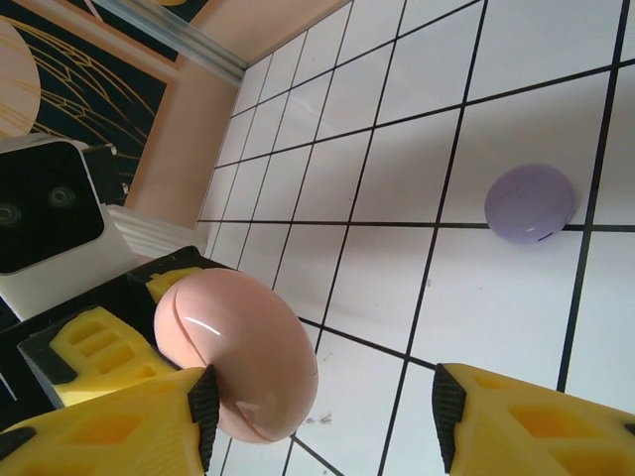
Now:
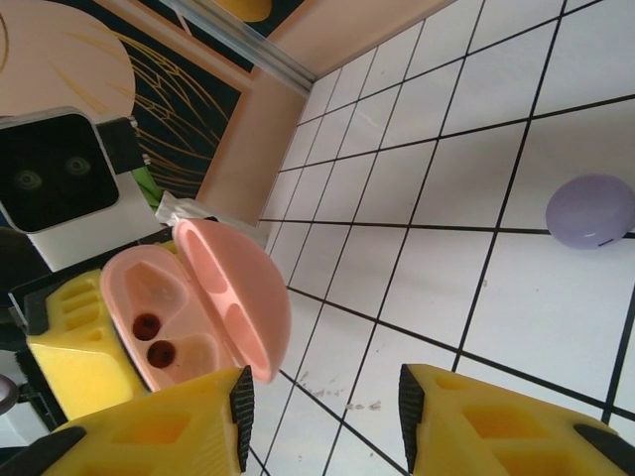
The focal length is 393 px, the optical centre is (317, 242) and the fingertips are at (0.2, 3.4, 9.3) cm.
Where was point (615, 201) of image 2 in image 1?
[553, 193]
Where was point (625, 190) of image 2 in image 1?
[562, 181]
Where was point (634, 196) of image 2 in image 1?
[570, 187]
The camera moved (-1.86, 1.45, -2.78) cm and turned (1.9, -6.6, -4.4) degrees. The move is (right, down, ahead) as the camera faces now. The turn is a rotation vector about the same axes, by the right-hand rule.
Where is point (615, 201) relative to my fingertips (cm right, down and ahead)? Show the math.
Same point in image 1: (553, 193)
Lens distortion: small
Without the rotation = (553, 193) rotated by (-1.9, 6.6, 4.4) degrees = (622, 224)
Shift in y = 224 - 201 = 23 px
Pixels from centre = 224 - 242 = -18 px
Depth = (focal length * move down - pixels from centre * move ahead) / shift = (393 * 1.45 - (-18) * (-2.78)) / 23 = (569.85 - 50.04) / 23 = 519.81 / 23 = 22.6 cm
Right of the camera: about 17.4 cm
Down from the camera: about -2.3 cm
Offset = (right, down, depth) - fingertips = (17.4, -2.3, 22.6) - (0.2, 3.4, 9.3) = (17.2, -5.7, 13.3) cm
Would closing now pinch that exact spot? no
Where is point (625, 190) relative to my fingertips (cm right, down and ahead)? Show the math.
Same point in image 1: (562, 181)
Lens distortion: small
Without the rotation = (562, 181) rotated by (-1.9, 6.6, 4.4) degrees = (633, 212)
Shift in y = 212 - 190 = 22 px
Pixels from centre = 212 - 242 = -30 px
Depth = (focal length * move down - pixels from centre * move ahead) / shift = (393 * 1.45 - (-30) * (-2.78)) / 22 = (569.85 - 83.4) / 22 = 486.45 / 22 = 22.1 cm
Right of the camera: about 17.6 cm
Down from the camera: about -2.9 cm
Offset = (right, down, depth) - fingertips = (17.6, -2.9, 22.1) - (0.2, 3.4, 9.3) = (17.4, -6.3, 12.8) cm
Would closing now pinch that exact spot? no
